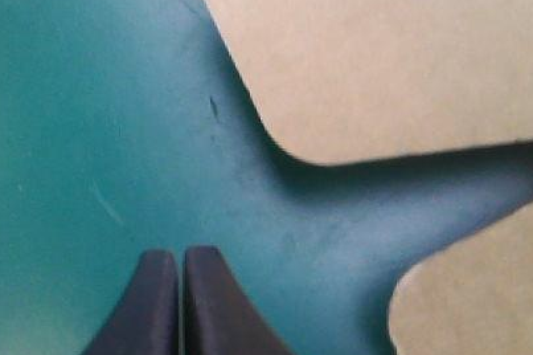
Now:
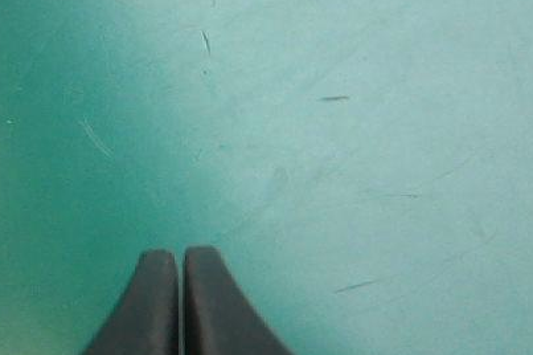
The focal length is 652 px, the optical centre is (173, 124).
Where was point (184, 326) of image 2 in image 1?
on the gripper
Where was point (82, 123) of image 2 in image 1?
[92, 188]
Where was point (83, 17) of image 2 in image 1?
[92, 80]
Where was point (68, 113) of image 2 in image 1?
[78, 177]
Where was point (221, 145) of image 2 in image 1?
[229, 210]
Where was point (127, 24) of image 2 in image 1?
[135, 87]
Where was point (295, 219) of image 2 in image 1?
[303, 286]
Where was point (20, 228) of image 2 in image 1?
[33, 293]
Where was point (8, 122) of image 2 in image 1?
[19, 186]
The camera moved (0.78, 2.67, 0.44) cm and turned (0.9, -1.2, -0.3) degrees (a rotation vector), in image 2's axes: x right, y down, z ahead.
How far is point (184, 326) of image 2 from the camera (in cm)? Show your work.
In image 1: it moves with the camera, so can't triangulate
Depth ≈ 10.3 cm
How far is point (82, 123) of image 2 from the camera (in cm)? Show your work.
In image 1: (92, 188)
Lens distortion: small
Corrected for the turn = (92, 188) rotated by (-0.9, 1.2, 0.3) degrees = (105, 198)
Shift in y = 198 - 123 = 75 px
Pixels from centre = 198 - 124 = 74 px
Depth = (focal length · move down - pixels from centre · move ahead) / shift = (652 · 2.67 - 74 · 0.44) / 75 = (1740.84 - 32.56) / 75 = 1708.28 / 75 = 22.8 cm
